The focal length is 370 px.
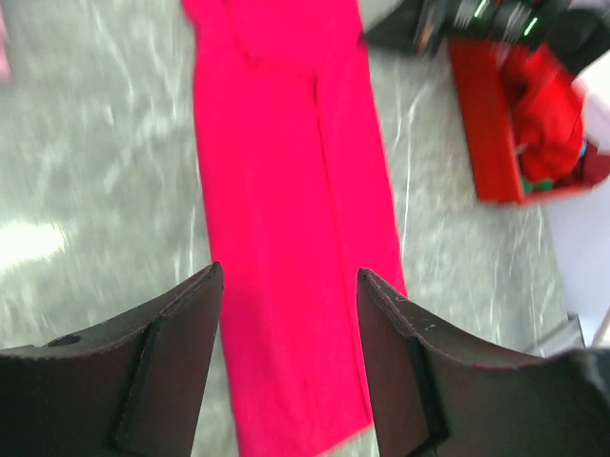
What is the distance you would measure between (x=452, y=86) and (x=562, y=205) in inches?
14.63

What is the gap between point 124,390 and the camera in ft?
0.232

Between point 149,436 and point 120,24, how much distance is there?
0.373 metres

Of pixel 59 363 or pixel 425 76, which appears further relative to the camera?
pixel 425 76

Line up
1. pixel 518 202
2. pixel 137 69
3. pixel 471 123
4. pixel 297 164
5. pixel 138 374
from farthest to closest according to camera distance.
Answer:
pixel 471 123
pixel 518 202
pixel 297 164
pixel 137 69
pixel 138 374

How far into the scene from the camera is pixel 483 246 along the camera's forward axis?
2.035ft

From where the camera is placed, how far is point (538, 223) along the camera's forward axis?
735mm

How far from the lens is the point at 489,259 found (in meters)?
0.627

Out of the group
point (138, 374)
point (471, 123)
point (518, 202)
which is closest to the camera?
point (138, 374)

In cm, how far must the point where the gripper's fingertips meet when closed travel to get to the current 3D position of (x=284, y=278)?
25.3

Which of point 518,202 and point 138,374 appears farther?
point 518,202

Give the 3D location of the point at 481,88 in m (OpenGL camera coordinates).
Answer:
(0.278, 0.223, -0.577)

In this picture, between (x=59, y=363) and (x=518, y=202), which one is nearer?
(x=59, y=363)

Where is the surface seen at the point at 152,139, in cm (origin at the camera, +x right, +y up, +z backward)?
(-14.0, 8.5, -34.4)

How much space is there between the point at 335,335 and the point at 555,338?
0.550 metres

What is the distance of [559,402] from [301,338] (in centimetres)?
38.2

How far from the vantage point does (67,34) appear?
1.029 feet

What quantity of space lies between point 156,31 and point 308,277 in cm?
29.1

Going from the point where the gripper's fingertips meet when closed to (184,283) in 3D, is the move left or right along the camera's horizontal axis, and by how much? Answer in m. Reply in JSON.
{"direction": "left", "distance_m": 0.033}

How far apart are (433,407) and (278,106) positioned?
395 millimetres

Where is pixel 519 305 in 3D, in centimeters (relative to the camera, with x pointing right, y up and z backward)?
(38.9, -13.4, -66.5)

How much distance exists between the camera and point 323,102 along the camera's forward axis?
0.452m

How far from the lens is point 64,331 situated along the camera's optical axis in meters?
0.291

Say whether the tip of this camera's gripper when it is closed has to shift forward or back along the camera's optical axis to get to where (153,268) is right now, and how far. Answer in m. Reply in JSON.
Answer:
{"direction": "forward", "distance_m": 0.184}

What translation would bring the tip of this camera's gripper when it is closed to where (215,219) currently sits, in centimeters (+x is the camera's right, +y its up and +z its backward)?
(-8.0, 2.9, -21.6)

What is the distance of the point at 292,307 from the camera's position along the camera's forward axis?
1.315 feet

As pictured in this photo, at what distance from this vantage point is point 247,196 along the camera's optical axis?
1.264 ft
